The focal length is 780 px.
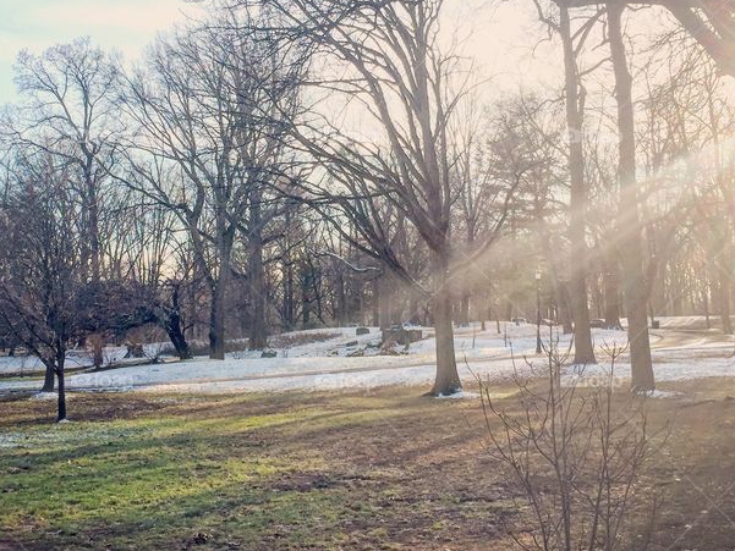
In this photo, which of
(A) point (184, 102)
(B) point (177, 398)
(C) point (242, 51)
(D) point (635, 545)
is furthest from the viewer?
(A) point (184, 102)

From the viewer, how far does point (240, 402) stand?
1913cm

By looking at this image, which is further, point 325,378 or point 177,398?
point 325,378

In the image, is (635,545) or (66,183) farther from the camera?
(66,183)

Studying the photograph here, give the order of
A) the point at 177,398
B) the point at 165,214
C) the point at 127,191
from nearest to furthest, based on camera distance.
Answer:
the point at 177,398 → the point at 127,191 → the point at 165,214

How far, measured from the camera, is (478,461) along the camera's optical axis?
9.47 meters

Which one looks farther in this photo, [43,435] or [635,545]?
[43,435]

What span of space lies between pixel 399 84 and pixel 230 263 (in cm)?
2512

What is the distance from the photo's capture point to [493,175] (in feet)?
61.2

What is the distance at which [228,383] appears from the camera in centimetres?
2618

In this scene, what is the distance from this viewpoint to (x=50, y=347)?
57.2ft

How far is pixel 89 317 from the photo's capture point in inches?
819

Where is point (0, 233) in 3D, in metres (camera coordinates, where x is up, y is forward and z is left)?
(1.36, 24.94, 12.10)

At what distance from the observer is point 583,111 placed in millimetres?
22629

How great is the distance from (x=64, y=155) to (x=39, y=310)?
60.5 ft

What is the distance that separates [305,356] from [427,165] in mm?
23387

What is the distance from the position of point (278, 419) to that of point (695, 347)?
75.4 feet

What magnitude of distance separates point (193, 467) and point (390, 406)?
6952 millimetres

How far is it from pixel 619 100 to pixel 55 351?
13.3 metres

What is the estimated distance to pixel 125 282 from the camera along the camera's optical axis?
34.6 metres

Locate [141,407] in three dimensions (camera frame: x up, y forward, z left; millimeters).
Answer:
(-3174, 18796, 5477)

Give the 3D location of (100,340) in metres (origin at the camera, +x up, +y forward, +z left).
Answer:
(-2.52, 30.03, 10.40)

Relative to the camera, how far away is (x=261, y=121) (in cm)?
1311
